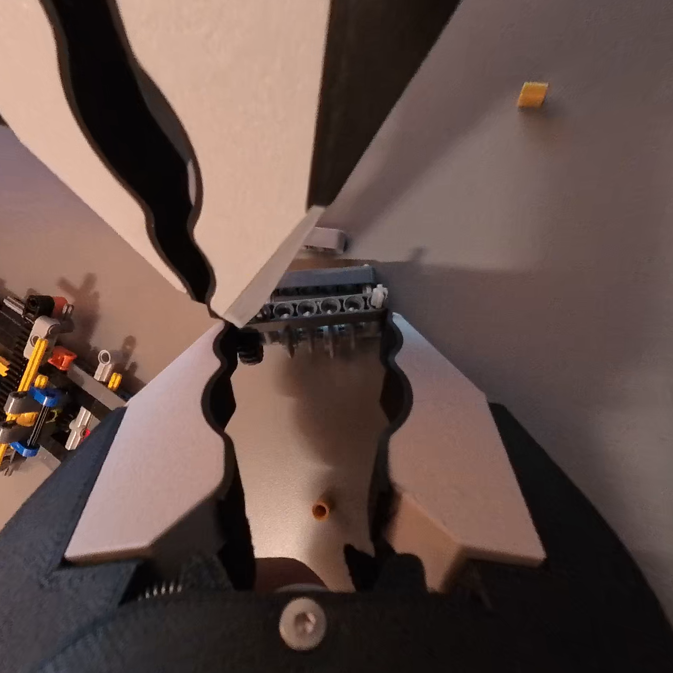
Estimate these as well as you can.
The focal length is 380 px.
Is it the case that the point at x=561, y=278 lies farther from the camera than the point at x=122, y=311?
Answer:
No.
Compute the depth of the point at x=125, y=175 in camera coordinates.
Answer:
About 72 mm.
Determine whether the point at x=537, y=209 is positioned at a distance of less than 100 mm from the camera.
Answer:
No.
Between the point at x=122, y=311 and the point at x=555, y=114, what's the distance?
Answer:
About 205 mm.
Find the real distance, not the image one, between the point at x=668, y=207 and the point at x=551, y=5.
Answer:
About 88 mm.
depth from camera for the point at x=668, y=207
Answer:
About 145 mm.
